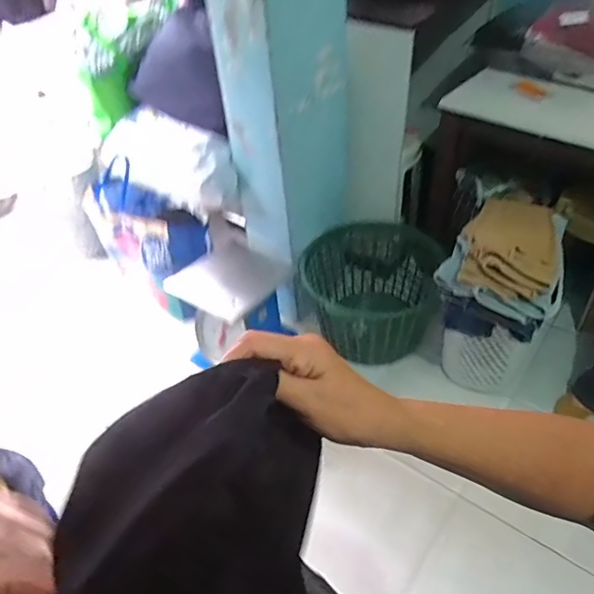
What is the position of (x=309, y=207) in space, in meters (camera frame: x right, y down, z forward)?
(0.047, -0.279, 1.582)

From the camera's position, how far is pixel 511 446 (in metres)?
0.320

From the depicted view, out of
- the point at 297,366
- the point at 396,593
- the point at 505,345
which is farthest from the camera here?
the point at 505,345

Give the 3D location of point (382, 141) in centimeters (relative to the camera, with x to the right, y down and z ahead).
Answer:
(28.5, -49.9, 161.2)

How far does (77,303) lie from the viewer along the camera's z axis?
2.161m

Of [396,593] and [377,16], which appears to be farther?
[377,16]

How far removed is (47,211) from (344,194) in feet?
4.212

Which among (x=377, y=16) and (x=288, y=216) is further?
(x=377, y=16)

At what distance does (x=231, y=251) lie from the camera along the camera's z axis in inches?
66.99

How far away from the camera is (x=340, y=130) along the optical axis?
59.87 inches

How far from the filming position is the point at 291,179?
147.6 centimetres

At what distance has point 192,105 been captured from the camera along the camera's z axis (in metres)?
1.577

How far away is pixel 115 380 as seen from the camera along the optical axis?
194.7 cm

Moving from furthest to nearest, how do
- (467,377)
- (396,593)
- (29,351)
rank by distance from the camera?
(29,351) → (467,377) → (396,593)

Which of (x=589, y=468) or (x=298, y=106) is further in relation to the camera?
(x=298, y=106)

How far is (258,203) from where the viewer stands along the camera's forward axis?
1.584m

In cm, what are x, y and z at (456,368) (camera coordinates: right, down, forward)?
(50.8, 22.7, 150.3)

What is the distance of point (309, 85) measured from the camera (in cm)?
133.7

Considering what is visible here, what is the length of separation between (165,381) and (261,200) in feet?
2.574

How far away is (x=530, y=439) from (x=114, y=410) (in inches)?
71.92

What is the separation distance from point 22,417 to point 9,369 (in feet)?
0.623

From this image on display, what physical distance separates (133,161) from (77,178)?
339 mm

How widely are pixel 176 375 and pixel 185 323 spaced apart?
8.10 inches
